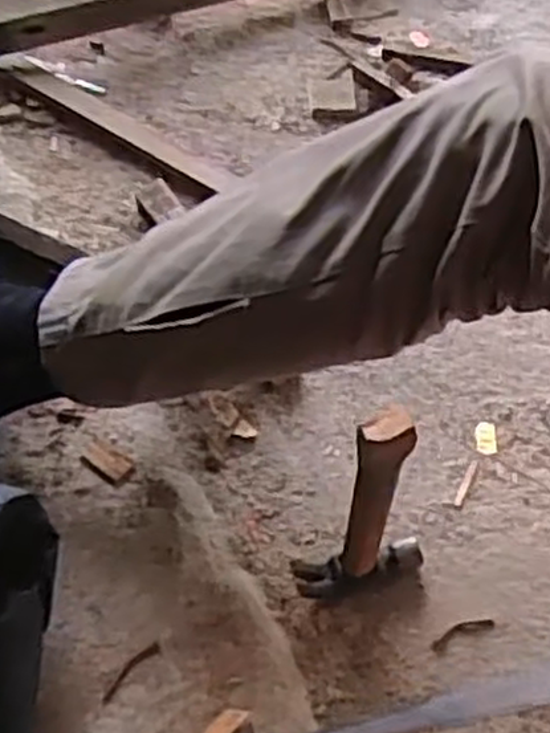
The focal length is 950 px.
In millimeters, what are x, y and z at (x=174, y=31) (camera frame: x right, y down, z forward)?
(-107, -356, 989)

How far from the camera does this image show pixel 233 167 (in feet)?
2.958

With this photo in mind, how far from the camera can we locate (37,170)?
35.27 inches

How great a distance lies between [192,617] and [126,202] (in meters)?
0.392

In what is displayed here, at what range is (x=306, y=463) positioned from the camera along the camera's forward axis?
0.757 metres

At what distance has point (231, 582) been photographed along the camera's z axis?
70.6 centimetres

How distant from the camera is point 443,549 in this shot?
0.716m

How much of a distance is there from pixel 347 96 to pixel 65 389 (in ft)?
1.465

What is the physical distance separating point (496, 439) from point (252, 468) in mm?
193

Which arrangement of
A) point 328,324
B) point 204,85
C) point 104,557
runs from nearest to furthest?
point 328,324
point 104,557
point 204,85

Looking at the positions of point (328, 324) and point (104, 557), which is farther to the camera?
point (104, 557)

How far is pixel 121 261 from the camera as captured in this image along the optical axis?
0.646 metres

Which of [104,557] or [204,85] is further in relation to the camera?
[204,85]

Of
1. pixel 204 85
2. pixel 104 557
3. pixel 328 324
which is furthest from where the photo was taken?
pixel 204 85

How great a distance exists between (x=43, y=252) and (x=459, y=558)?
0.408 metres

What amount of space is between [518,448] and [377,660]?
0.645 ft

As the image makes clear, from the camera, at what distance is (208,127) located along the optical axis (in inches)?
36.49

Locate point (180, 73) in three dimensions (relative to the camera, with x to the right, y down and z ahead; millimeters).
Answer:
(-97, -304, 969)

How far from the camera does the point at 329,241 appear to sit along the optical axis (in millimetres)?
549

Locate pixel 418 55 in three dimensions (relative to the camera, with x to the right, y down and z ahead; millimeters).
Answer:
(149, -325, 963)

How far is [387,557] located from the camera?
69.8 cm

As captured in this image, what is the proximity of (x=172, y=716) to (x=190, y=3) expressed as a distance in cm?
69.9
